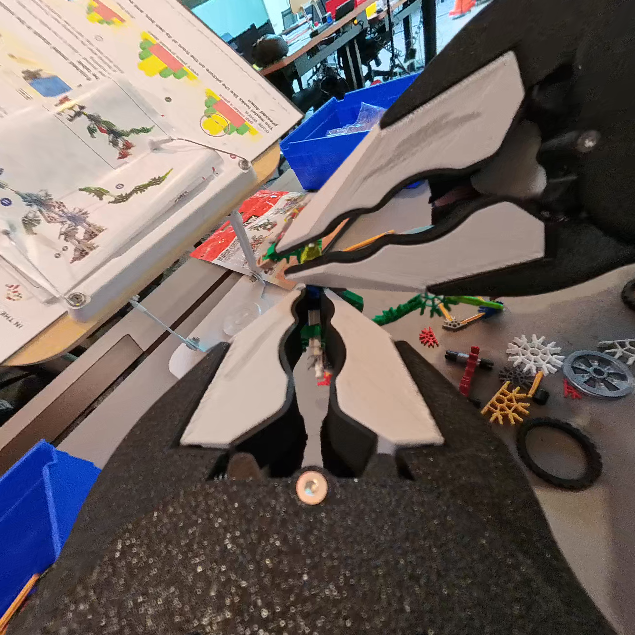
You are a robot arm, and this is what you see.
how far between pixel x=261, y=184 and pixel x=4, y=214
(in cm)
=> 21.6 cm.
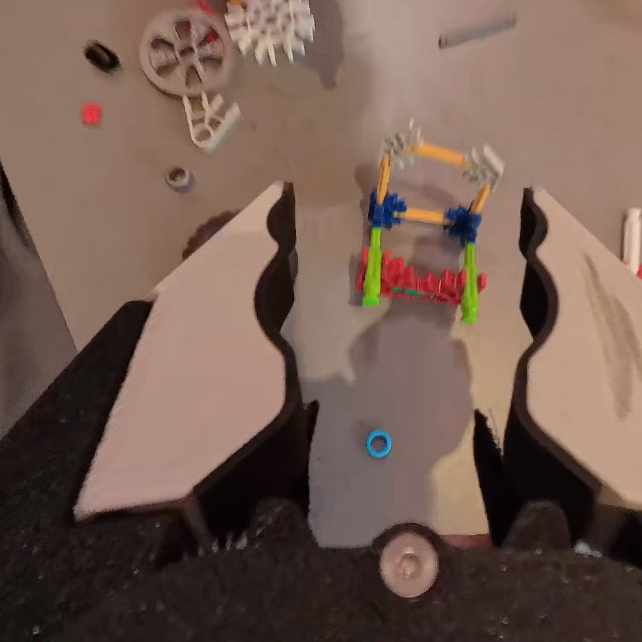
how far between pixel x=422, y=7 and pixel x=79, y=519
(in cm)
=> 23.7 cm.
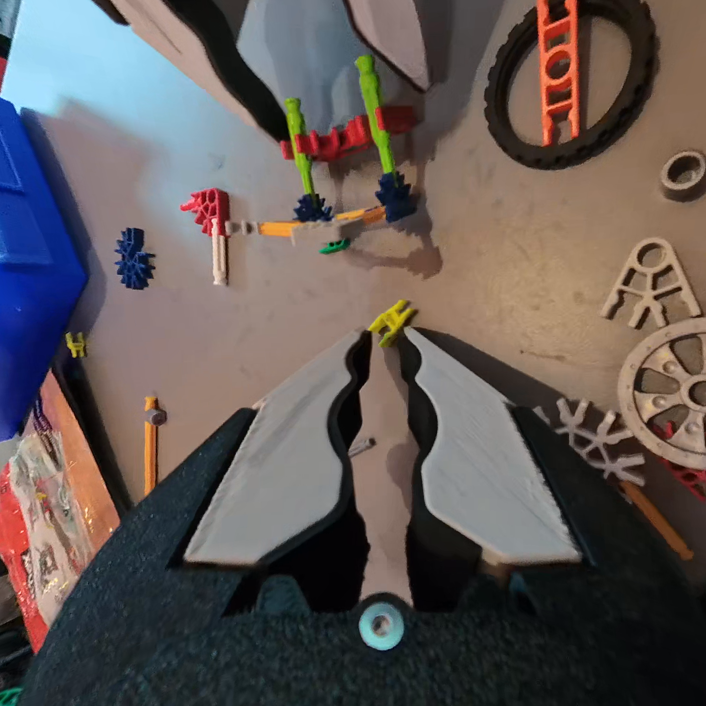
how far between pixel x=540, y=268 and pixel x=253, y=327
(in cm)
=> 14.0 cm.
